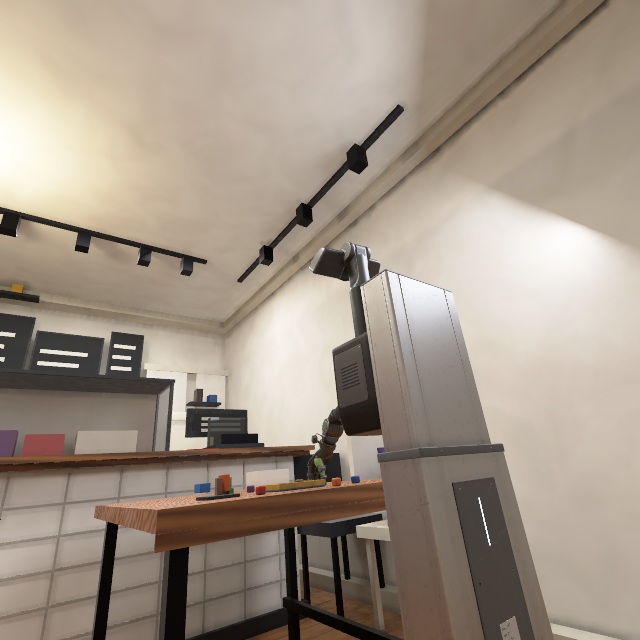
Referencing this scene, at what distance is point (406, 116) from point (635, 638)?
9.560 feet

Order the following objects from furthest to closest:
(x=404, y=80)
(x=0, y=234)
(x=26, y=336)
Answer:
(x=26, y=336) > (x=0, y=234) > (x=404, y=80)

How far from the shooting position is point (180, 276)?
4.119 m

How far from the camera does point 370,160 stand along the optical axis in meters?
2.815

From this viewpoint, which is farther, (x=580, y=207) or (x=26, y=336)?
(x=26, y=336)

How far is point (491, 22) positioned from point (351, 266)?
1976 millimetres

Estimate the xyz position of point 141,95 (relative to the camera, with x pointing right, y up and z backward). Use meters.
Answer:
(-1.081, 1.360, -2.198)

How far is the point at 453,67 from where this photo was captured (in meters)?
2.208

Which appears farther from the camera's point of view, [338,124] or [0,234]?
[0,234]

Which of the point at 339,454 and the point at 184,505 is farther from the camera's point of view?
the point at 339,454

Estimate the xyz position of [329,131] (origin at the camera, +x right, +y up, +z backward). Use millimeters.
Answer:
(67, 1322, -2545)

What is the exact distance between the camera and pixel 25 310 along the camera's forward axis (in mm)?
4234

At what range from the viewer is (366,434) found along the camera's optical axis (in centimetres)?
86.8

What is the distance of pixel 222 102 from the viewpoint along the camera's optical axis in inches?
89.88

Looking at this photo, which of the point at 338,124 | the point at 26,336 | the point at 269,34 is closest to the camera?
the point at 269,34

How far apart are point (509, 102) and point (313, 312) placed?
89.34 inches

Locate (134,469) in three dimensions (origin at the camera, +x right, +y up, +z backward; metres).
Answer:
(-1.035, -0.834, -2.026)

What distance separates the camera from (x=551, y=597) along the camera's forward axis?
165.1 cm

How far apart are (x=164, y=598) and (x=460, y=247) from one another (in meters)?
2.271

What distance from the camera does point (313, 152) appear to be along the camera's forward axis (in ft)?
8.852

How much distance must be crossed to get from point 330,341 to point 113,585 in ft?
7.262

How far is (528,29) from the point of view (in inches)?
80.61

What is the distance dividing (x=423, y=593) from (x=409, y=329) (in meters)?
0.437
